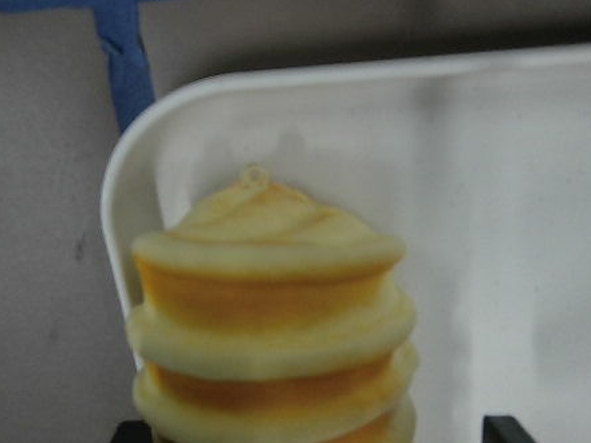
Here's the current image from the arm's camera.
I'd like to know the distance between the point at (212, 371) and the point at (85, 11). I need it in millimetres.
roughly 83 mm
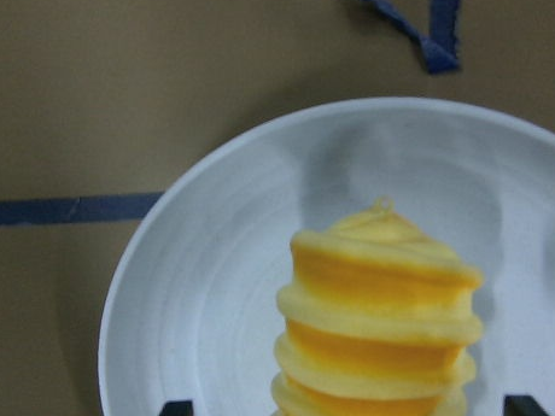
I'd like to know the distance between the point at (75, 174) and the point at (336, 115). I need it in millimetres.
roughly 105 mm
